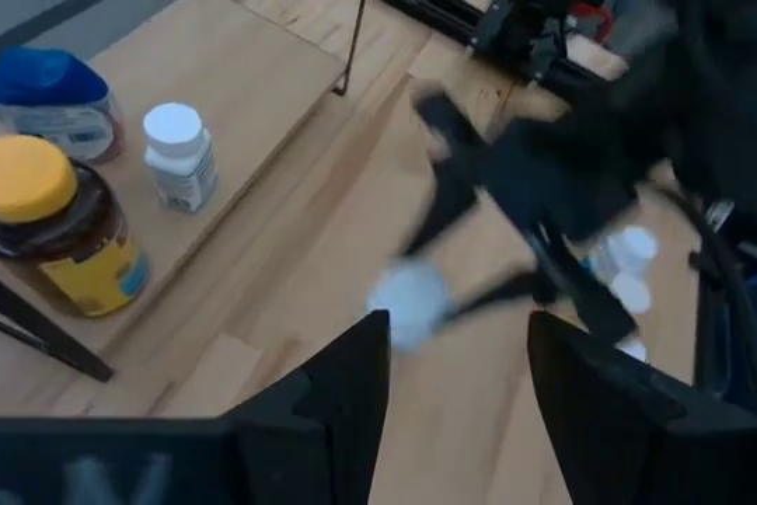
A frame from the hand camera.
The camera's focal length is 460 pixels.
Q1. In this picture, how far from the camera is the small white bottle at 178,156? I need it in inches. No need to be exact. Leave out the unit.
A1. 13

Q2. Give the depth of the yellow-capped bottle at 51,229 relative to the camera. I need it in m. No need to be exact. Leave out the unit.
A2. 0.25

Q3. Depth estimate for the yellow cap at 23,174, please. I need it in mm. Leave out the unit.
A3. 235

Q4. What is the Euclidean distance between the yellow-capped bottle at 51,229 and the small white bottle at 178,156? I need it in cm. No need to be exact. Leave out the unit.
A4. 11

